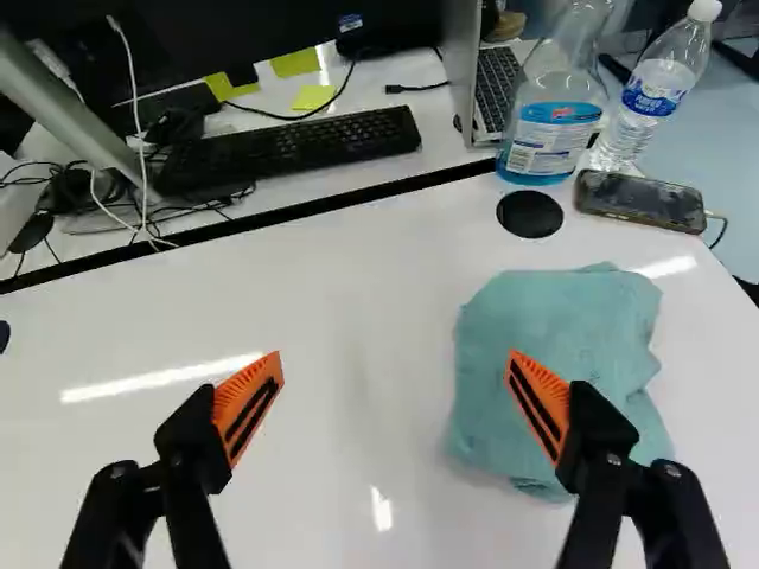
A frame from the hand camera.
> Which one's nearer, the spray bottle seen at (552,119) or the towel seen at (574,339)?
The towel.
> Camera distance of the phone seen at (639,202)?
Around 382 mm.
> Which is further off, the round black disc seen at (529,213) or the keyboard seen at (297,144)?
The keyboard.
> From end to end, how long is the keyboard seen at (297,144)?
Around 434 mm.
